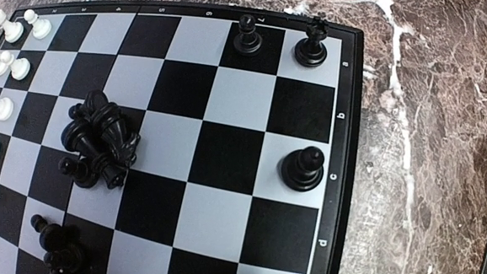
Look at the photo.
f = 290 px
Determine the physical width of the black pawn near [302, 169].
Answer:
Approx. 20 mm
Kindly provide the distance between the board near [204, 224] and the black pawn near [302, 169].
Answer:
Approx. 51 mm
